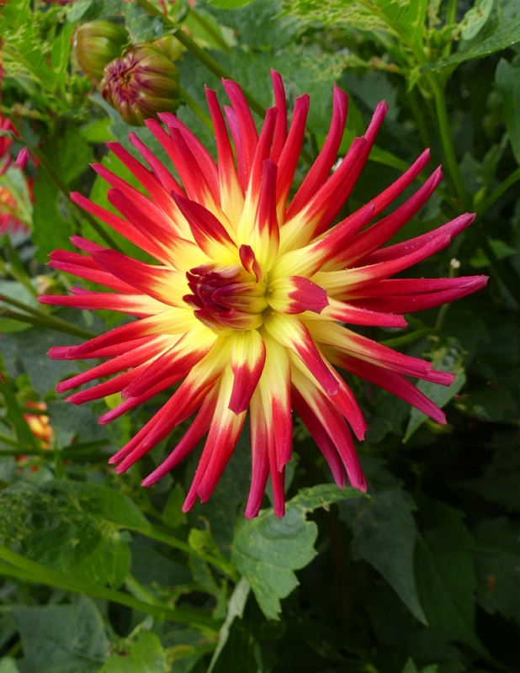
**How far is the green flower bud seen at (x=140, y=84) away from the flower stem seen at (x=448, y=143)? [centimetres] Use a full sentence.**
The straight-line distance between the green flower bud seen at (x=140, y=84) and the flower stem seen at (x=448, y=143) is 11.0 cm.

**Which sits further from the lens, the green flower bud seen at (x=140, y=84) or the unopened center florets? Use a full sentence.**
Between the unopened center florets and the green flower bud seen at (x=140, y=84), the more distant from the lens is the green flower bud.

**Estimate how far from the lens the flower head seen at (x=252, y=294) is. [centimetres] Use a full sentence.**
The camera sees the flower head seen at (x=252, y=294) at a depth of 27.3 cm.

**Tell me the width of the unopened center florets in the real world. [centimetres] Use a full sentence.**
The real-world width of the unopened center florets is close to 1.9 cm.

